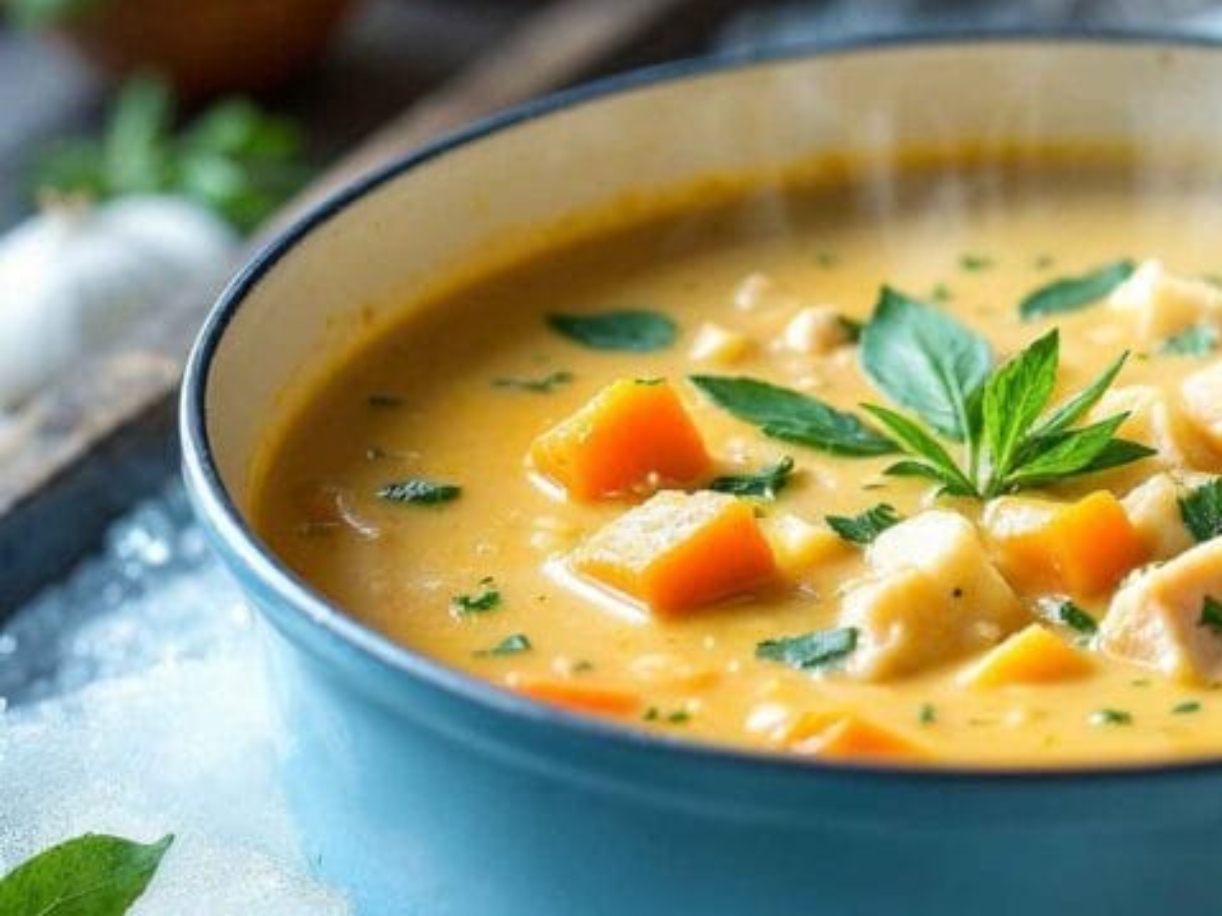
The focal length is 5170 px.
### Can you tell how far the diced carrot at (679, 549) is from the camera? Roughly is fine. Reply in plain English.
The diced carrot at (679, 549) is at a depth of 652 mm.

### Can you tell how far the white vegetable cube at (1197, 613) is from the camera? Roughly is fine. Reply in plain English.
The white vegetable cube at (1197, 613) is at a depth of 638 mm.

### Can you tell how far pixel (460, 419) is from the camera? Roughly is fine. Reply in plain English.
Pixel (460, 419) is at a depth of 709 mm.

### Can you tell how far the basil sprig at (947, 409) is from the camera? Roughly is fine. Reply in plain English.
The basil sprig at (947, 409) is at a depth of 687 mm.

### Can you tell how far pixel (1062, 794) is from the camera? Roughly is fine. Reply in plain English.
Pixel (1062, 794) is at a depth of 572 mm.

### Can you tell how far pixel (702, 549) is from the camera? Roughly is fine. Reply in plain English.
Pixel (702, 549) is at a depth of 652 mm.

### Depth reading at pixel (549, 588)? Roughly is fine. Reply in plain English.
From the viewpoint of this photo, pixel (549, 588) is 660 mm away.

